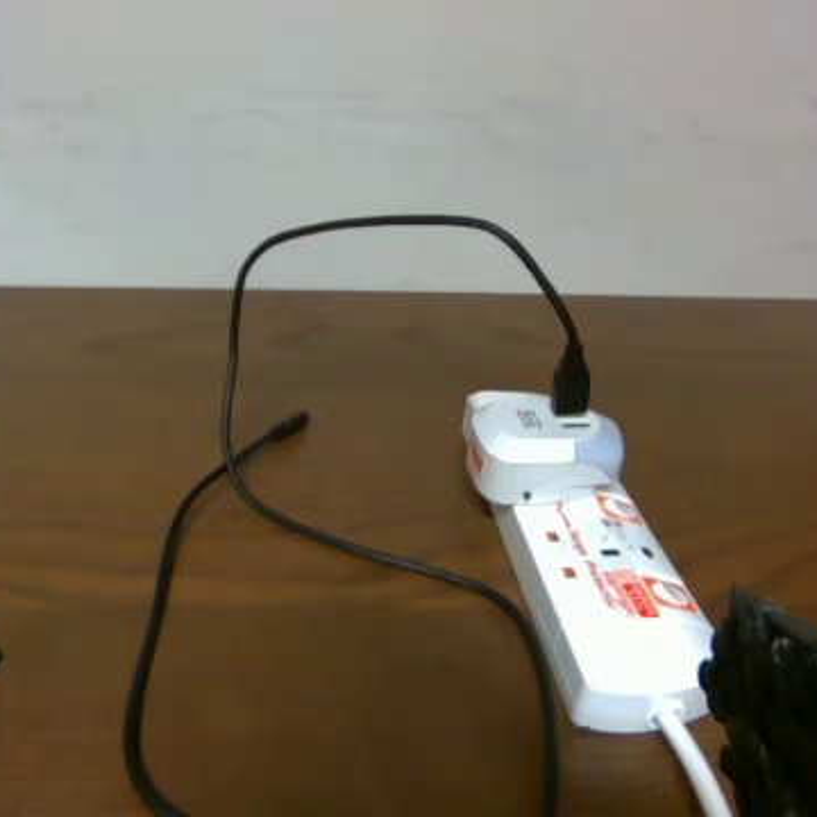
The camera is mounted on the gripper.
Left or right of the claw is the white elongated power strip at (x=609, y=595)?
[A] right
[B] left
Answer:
A
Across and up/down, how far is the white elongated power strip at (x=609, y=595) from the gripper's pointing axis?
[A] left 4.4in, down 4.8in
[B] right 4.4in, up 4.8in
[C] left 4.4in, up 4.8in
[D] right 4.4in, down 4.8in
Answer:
D
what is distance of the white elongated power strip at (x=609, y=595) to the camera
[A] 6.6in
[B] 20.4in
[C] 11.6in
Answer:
C
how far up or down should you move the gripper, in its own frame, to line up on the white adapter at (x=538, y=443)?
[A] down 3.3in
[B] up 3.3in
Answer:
A
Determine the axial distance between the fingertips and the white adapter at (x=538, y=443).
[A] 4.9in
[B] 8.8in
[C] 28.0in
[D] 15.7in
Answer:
B
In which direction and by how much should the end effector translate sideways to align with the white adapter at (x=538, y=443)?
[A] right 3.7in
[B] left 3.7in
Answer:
A
